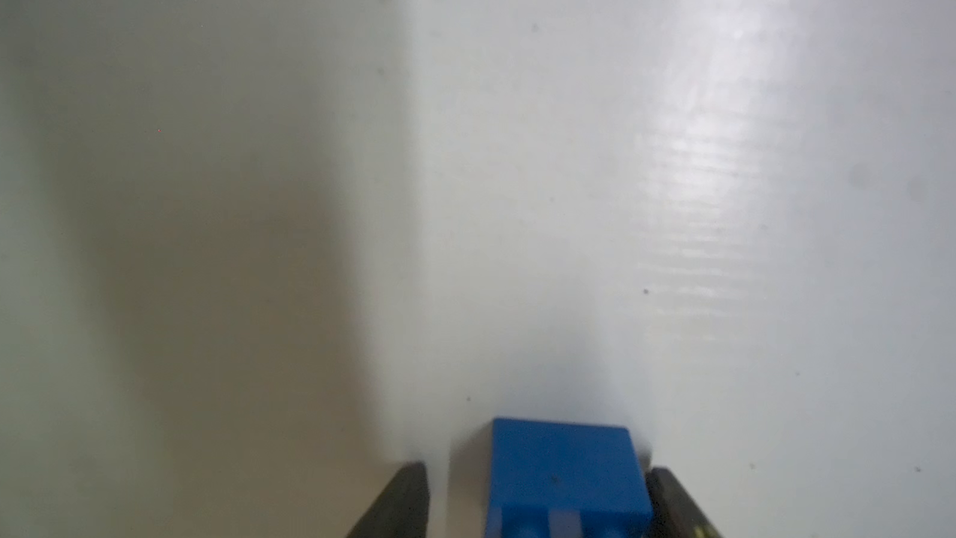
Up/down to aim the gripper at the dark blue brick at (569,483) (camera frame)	up
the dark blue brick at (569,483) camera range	3in
